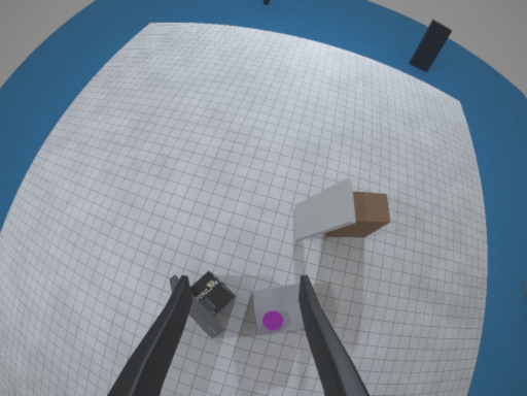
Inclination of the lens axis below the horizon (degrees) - 67°
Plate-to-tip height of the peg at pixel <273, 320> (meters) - 0.009 m
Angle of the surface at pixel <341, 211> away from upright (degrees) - 27°
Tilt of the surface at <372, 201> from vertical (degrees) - 90°
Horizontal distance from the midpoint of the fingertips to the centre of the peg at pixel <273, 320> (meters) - 0.049 m
